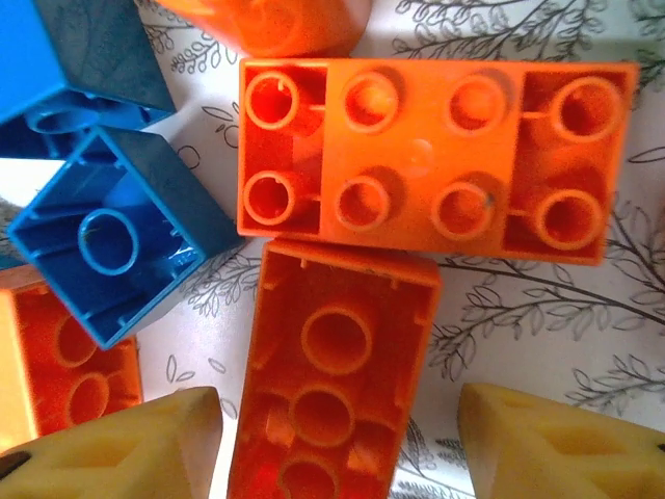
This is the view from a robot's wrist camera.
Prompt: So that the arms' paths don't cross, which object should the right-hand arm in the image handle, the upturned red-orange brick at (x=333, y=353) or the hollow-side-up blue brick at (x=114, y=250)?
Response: The upturned red-orange brick.

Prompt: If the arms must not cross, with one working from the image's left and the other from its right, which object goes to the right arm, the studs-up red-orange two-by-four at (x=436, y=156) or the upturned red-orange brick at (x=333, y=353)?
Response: The studs-up red-orange two-by-four.

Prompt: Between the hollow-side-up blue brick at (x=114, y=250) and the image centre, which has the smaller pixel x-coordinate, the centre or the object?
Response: The object.

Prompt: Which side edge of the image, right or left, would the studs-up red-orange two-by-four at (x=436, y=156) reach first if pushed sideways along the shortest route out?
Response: Right.

